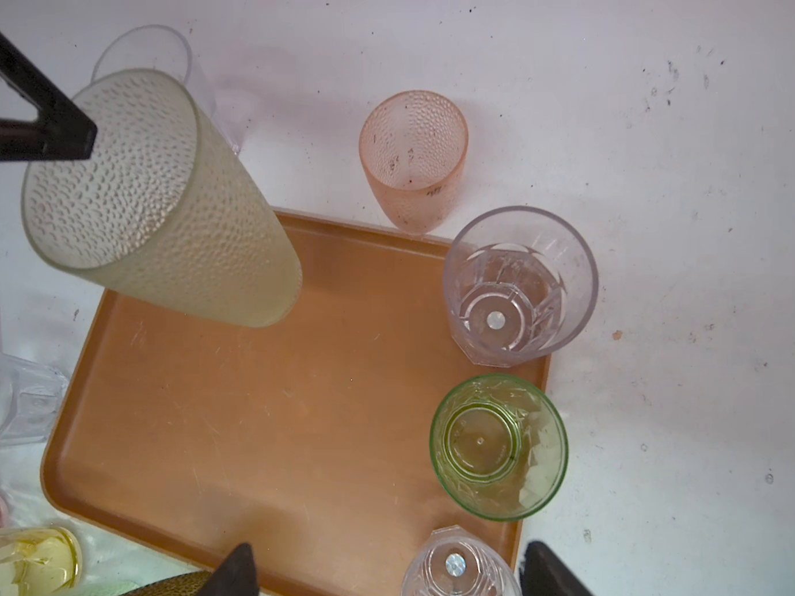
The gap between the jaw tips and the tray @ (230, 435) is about 25.0 centimetres.
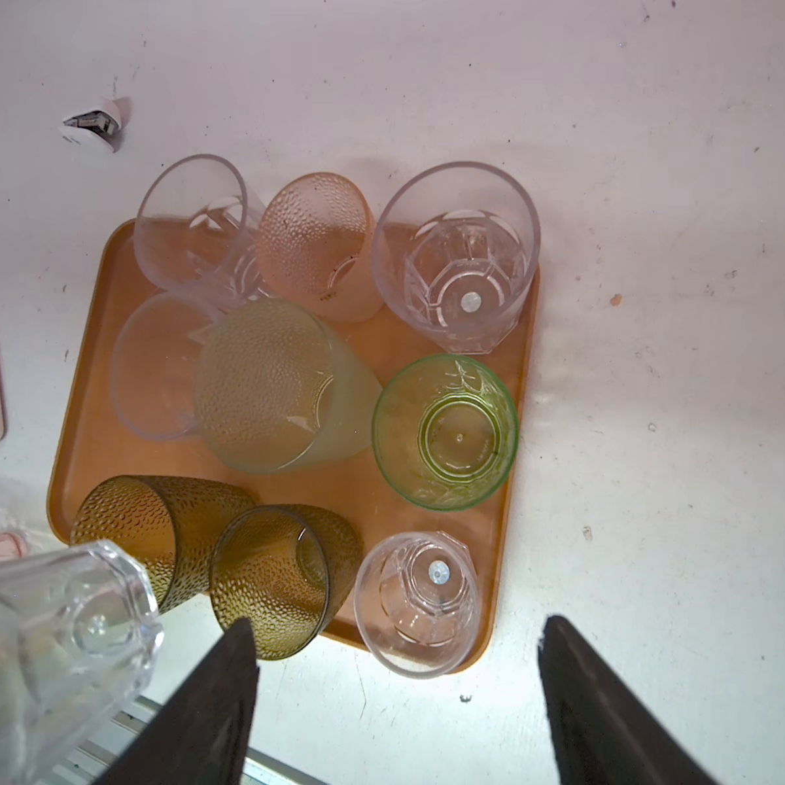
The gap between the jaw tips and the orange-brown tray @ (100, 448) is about 38.0 centimetres.
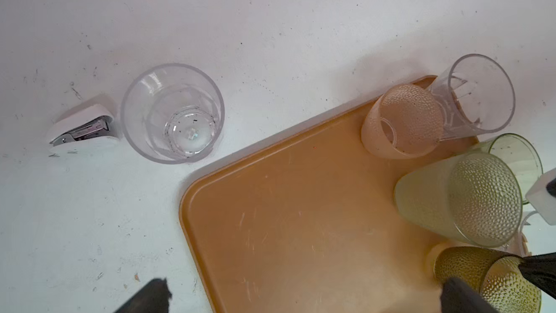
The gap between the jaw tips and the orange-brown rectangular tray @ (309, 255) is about 24.2 centimetres.
